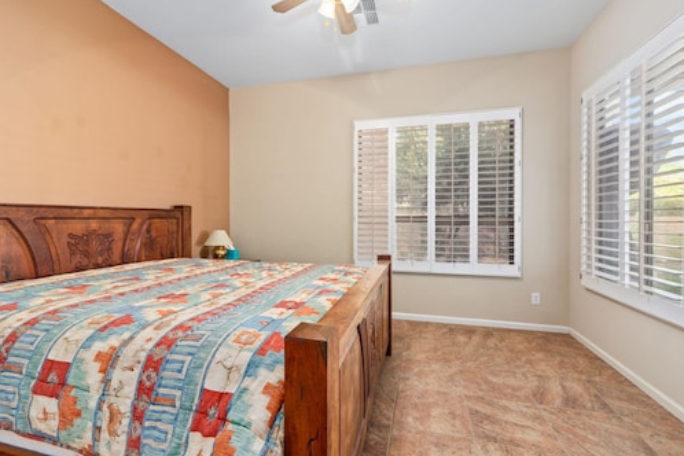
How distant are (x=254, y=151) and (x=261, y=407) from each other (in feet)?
12.0

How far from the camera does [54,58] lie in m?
2.22

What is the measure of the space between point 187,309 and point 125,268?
1.45m

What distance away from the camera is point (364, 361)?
4.84ft

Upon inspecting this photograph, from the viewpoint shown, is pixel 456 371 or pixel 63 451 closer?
pixel 63 451

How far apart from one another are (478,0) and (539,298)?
2.72 meters

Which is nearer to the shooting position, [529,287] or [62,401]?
[62,401]

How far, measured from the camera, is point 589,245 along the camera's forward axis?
278cm

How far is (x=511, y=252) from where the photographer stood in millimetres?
3312

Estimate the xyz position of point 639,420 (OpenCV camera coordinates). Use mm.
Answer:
(1631, 1060, 1786)

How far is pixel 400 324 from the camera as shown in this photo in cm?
343

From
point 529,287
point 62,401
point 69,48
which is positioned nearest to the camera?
point 62,401

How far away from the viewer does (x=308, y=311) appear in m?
1.31

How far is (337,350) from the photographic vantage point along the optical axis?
0.87 metres

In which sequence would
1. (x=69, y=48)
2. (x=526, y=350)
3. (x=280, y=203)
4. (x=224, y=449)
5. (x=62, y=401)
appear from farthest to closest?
1. (x=280, y=203)
2. (x=526, y=350)
3. (x=69, y=48)
4. (x=62, y=401)
5. (x=224, y=449)

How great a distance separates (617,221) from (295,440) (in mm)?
2714

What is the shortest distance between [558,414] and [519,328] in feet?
5.10

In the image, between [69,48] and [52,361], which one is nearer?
[52,361]

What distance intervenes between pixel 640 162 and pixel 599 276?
972 millimetres

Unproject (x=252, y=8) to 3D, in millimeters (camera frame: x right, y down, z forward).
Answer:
(-730, -1772, 2645)

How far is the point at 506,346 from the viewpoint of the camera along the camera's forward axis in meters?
2.84

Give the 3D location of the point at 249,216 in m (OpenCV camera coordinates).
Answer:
(-1.18, -0.15, 4.12)

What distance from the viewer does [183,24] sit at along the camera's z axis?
9.30ft
